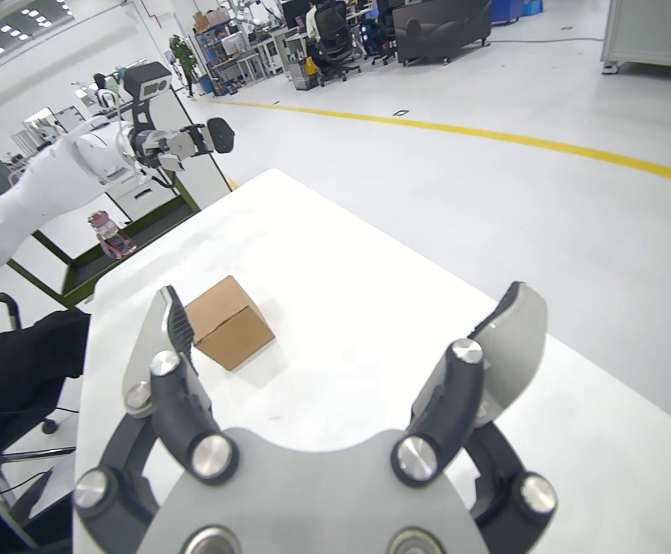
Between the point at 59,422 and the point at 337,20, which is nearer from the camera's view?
the point at 59,422

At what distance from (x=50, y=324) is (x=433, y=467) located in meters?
0.920

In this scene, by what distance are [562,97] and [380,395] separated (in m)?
2.609

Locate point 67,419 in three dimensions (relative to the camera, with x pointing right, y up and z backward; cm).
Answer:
(-111.7, -59.7, -104.6)

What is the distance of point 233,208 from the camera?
0.700 metres

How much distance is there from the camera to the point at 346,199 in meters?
1.711

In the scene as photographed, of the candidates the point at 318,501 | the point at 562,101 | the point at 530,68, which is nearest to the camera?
the point at 318,501

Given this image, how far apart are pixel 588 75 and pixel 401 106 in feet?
4.900

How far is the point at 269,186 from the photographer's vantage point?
28.16 inches

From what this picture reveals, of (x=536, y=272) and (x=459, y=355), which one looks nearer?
(x=459, y=355)

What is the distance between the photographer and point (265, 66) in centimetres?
419.6

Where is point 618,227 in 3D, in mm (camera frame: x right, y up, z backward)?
(1142, 197, -1031)

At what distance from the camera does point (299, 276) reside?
0.473m

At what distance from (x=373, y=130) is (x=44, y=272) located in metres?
2.998

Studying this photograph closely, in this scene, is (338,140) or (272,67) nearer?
(338,140)

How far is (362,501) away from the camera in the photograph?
0.054m

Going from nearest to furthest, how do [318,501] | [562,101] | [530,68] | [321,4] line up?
1. [318,501]
2. [562,101]
3. [530,68]
4. [321,4]

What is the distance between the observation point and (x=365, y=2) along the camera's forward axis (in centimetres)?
314.1

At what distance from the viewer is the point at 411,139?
6.530 feet

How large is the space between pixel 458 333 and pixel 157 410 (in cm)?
32.3

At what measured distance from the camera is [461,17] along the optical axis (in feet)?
7.814

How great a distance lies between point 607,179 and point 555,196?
10.63 inches

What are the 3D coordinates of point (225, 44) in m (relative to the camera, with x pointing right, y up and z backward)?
(-1.727, 3.638, -3.926)
